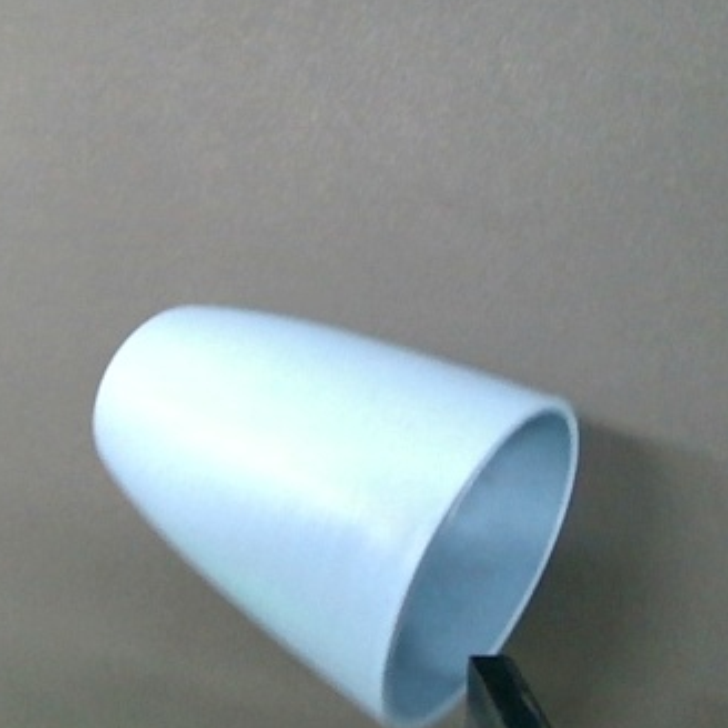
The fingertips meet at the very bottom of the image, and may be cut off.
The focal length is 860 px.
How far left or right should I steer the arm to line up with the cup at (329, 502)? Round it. Right by 2 cm
